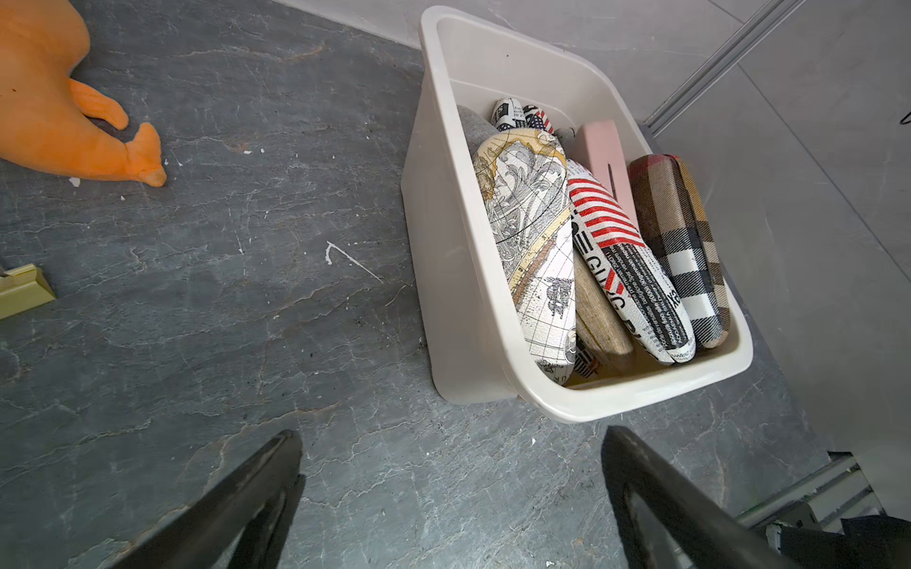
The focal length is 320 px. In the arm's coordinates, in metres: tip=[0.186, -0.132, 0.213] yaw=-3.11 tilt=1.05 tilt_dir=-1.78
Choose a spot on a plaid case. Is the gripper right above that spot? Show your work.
Plaid case: at (675, 230)
Spot straight below the gripper: (357, 466)
Gap right in the image ≈ 0.193 m
Gap up in the image ≈ 0.146 m
Image right, in the arm's axes = (cos(yaw), sin(yaw)) = (cos(-3.11), sin(-3.11)) = (-1.000, -0.032)
Image up, in the arm's axes = (-sin(yaw), cos(yaw)) = (0.032, -1.000)
Move = gap right × image right + gap up × image up = 0.193 × (-1.000, -0.032) + 0.146 × (0.032, -1.000) = (-0.188, -0.152) m
New position = tip + move = (0.186, -0.132) + (-0.188, -0.152) = (-0.002, -0.284) m
Length of the move = √((-0.188)² + (-0.152)²) = 0.242 m
Lined up (within 0.02 m)? 0.242 ≥ 0.02, so no
